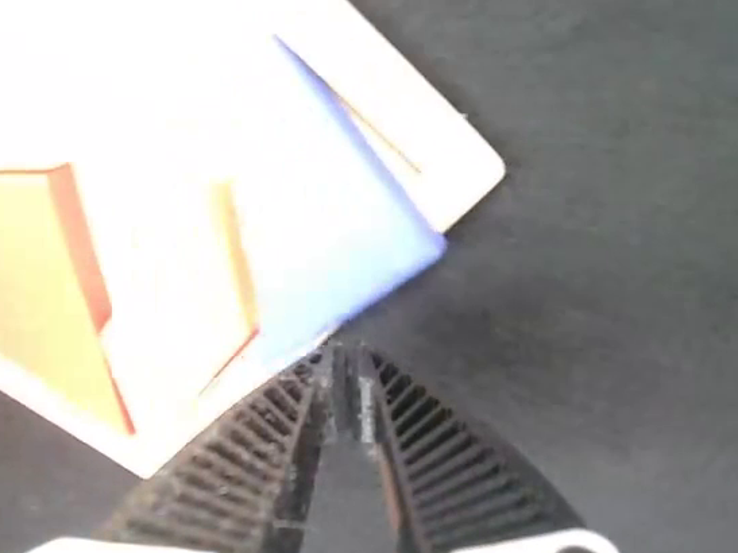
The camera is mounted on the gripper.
Input: What's the z-distance of the purple triangle located at column 366, row 231 from the camera? Roughly is fine.
Output: Roughly 13 cm.
Input: Compute the norm of the vector from the purple triangle located at column 366, row 231 to pixel column 471, row 194. Roughly is fine.
Output: Somewhere around 2 cm.
Input: Pixel column 471, row 194 — depth? Roughly is fine.
Output: I'd say 12 cm.
Input: How far does pixel column 580, row 131 lie from the point of view of this shot? Roughly is fine.
Output: Its depth is about 12 cm.
Input: How far away does pixel column 6, row 123 sit from the point where this was shot? Roughly is fine.
Output: Close to 13 cm.
